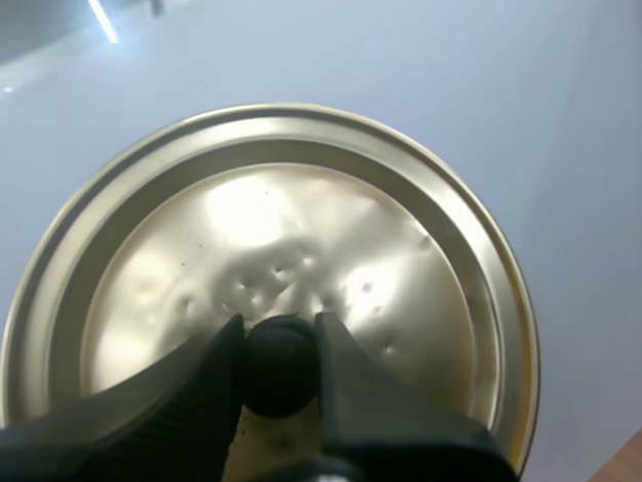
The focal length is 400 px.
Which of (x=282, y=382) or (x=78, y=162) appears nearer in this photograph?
(x=282, y=382)

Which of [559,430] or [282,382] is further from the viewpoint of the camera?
[559,430]

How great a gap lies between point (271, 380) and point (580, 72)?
0.60m

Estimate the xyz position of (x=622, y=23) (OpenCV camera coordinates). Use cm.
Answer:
(40.8, -29.6, 52.9)

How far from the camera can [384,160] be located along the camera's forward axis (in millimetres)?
154

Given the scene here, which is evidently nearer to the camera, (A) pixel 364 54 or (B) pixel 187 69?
(B) pixel 187 69

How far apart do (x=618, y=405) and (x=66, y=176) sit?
760 mm

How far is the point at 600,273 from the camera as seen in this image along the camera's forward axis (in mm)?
549

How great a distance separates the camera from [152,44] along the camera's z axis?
0.37m

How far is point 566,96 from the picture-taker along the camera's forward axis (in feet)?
1.68

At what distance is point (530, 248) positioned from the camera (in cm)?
51.2

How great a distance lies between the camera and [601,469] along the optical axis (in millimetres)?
571

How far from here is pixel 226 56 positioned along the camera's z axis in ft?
1.26

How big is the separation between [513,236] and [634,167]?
0.751ft

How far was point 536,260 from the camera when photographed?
516 mm

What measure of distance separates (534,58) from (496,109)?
0.09 metres

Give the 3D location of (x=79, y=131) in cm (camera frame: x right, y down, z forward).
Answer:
(-21.1, -9.6, 34.9)
